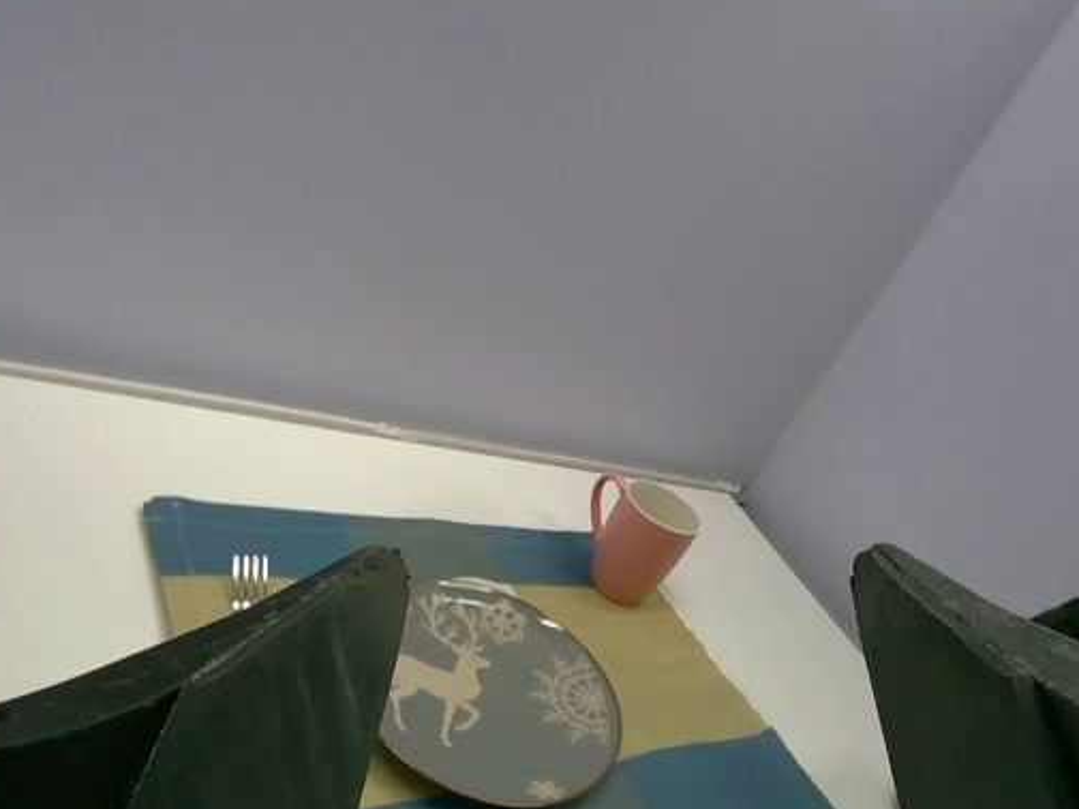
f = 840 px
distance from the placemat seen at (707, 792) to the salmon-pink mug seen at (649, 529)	23.3 cm
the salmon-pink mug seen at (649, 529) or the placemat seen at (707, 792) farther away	the salmon-pink mug
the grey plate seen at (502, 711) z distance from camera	60.3 cm
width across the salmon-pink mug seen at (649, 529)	9.8 cm
